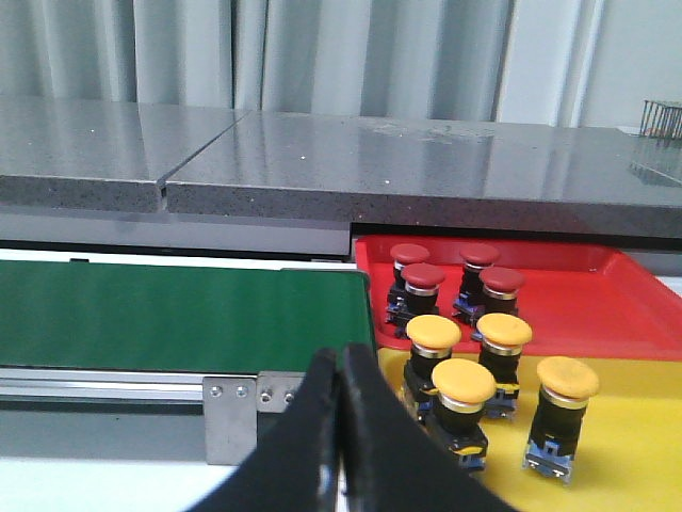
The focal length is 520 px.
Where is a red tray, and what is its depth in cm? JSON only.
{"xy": [590, 303], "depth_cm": 57.7}
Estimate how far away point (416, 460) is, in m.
0.071
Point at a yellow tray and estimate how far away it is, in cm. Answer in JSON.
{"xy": [629, 458], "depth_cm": 36.6}
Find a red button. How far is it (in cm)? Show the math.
Position in the image: (420, 274)
Opposite edges: (402, 275), (444, 275)
Size in pixels = 444 − 402 = 42 px
Real size ≈ 3.6 cm
Distance = focal length × real size ÷ size in pixels = 520 × 3.6 ÷ 42 = 44.6 cm
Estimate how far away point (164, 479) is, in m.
0.335
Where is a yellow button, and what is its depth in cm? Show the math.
Position in the image: (432, 331)
Opposite edges: (406, 332), (460, 332)
Size in pixels = 460 − 406 = 54 px
Real size ≈ 3.8 cm
Distance = focal length × real size ÷ size in pixels = 520 × 3.8 ÷ 54 = 36.6 cm
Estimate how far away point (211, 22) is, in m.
1.122
